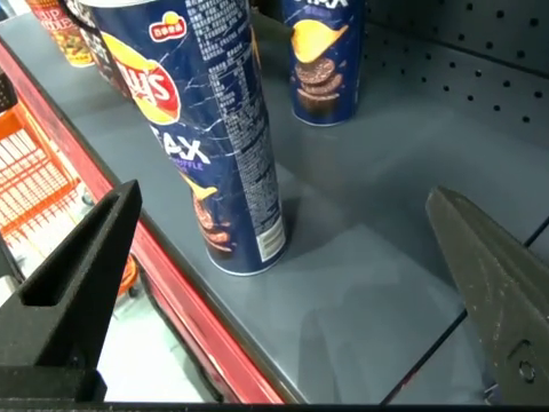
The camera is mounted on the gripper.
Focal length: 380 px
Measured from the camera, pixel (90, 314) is 3.1 inches away.
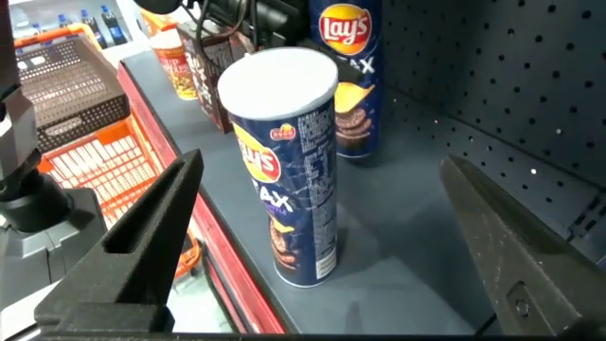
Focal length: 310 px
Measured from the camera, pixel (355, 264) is 12.5 inches away.
